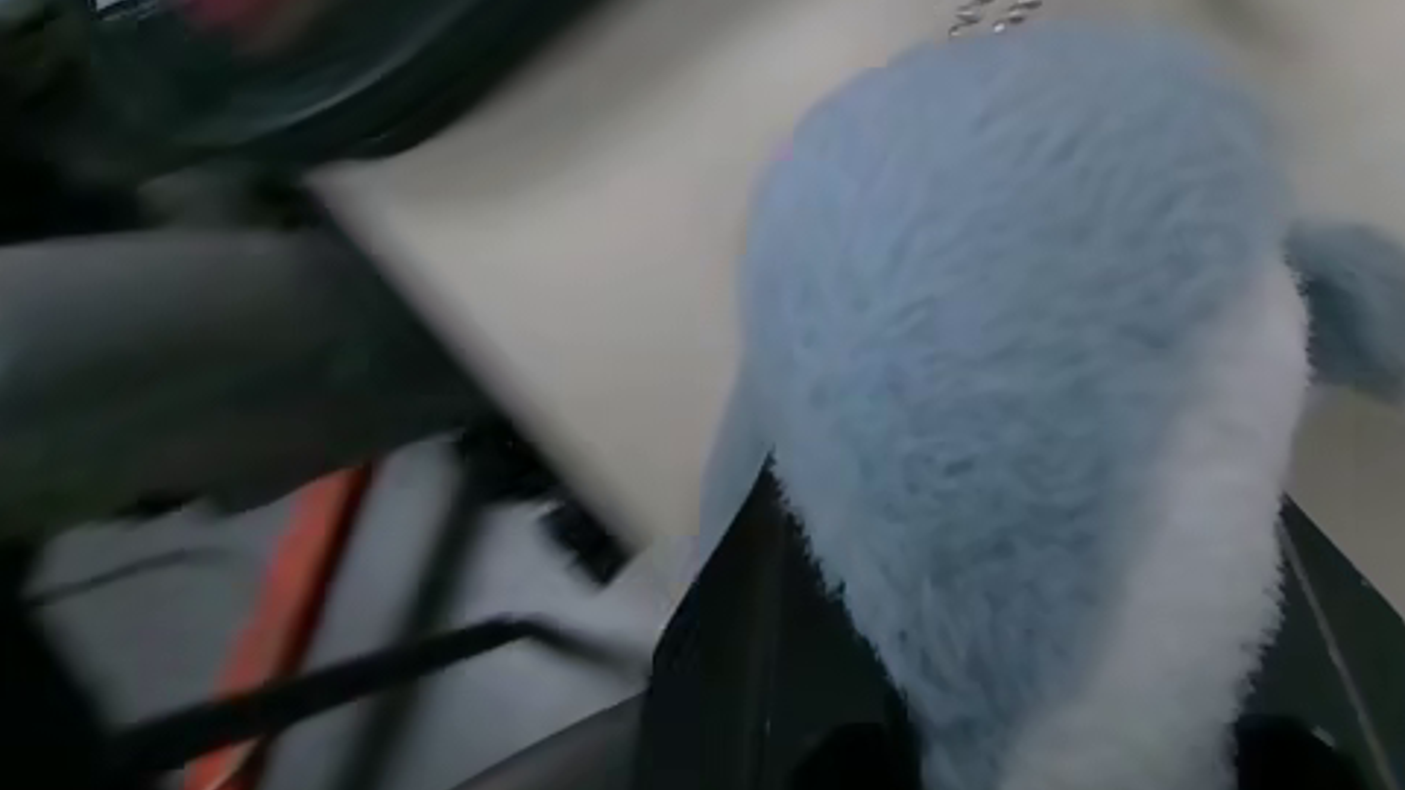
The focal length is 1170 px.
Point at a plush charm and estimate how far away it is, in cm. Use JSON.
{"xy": [1031, 361], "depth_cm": 6.3}
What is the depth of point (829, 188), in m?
0.072
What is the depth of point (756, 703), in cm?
6.0
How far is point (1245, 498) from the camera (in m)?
0.064
